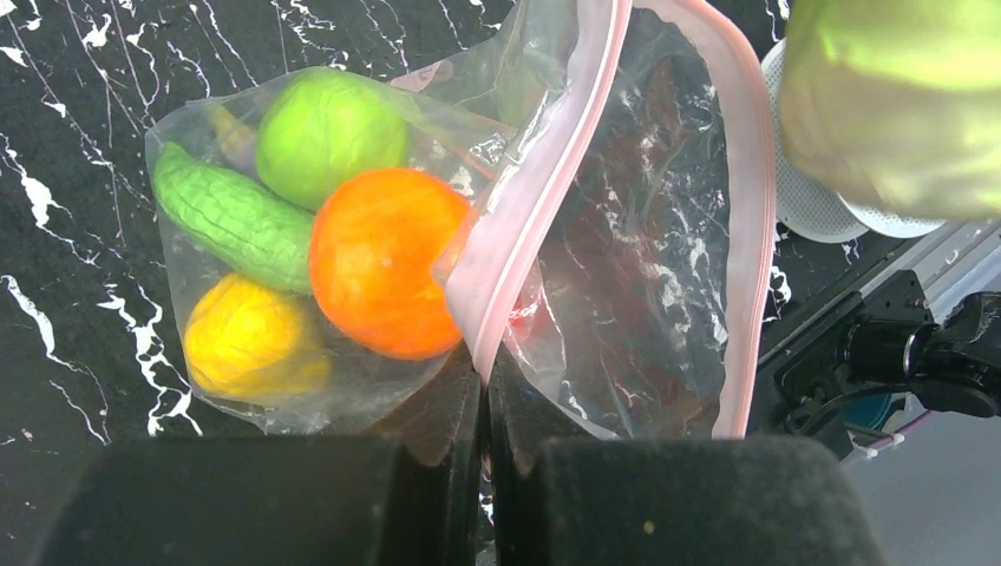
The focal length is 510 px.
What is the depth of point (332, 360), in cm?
28.5
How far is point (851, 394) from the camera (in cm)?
47.0
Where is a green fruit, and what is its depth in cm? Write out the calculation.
Pixel: (332, 135)
Opposite edges: (257, 167), (384, 103)
Size in the image = √((384 − 257)² + (167 − 103)²) = 142 px
True size ≈ 7.3 cm
Distance from the camera = focal length × true size / size in the image = 510 × 7.3 / 142 = 26.2 cm
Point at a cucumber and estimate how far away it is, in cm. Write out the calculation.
Pixel: (237, 221)
Opposite edges: (216, 255), (257, 184)
Size in the image = √((257 − 216)² + (255 − 184)²) = 82 px
True size ≈ 4.2 cm
Distance from the camera = focal length × true size / size in the image = 510 × 4.2 / 82 = 26.1 cm
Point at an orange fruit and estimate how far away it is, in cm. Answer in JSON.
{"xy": [391, 215], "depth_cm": 20.5}
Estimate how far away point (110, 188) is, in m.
0.296
